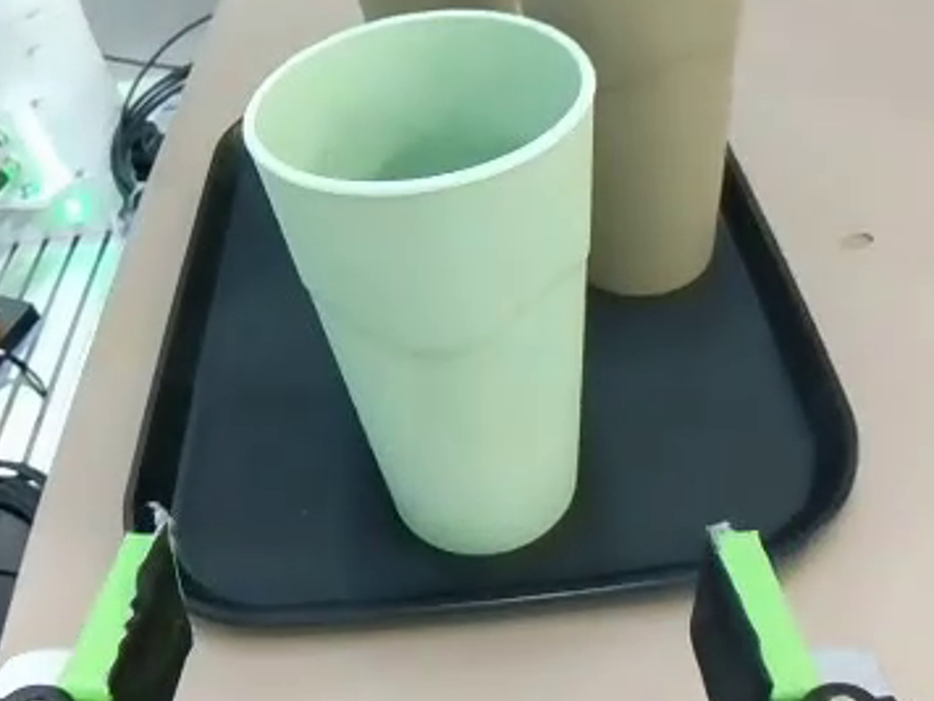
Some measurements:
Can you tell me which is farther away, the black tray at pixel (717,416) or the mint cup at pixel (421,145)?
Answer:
The black tray is further away.
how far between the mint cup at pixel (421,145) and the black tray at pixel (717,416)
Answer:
It's about 6.0 in.
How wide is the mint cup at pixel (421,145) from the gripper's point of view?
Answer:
Close to 2.8 in.
